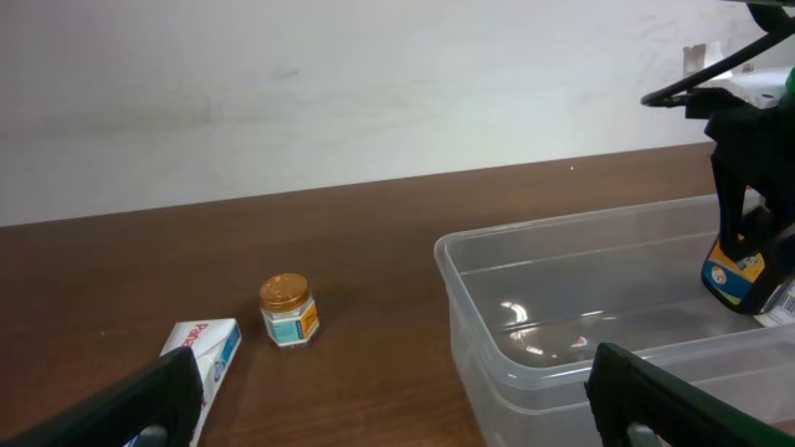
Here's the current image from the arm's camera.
If air were blown at the box at (567, 283) from the outside inward toward the photo's middle, which way would the box at (567, 283) be pushed, right or left?
Answer:
left
If the gripper moved sideways into the jar, which side of the gripper, left or right, would lead into the contact, as the camera sees it?
Answer:
left
